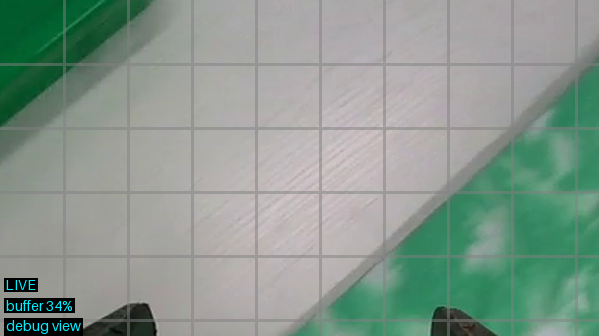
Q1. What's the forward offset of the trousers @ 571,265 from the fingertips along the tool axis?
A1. 121 millimeters.

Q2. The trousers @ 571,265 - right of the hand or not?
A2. Yep.

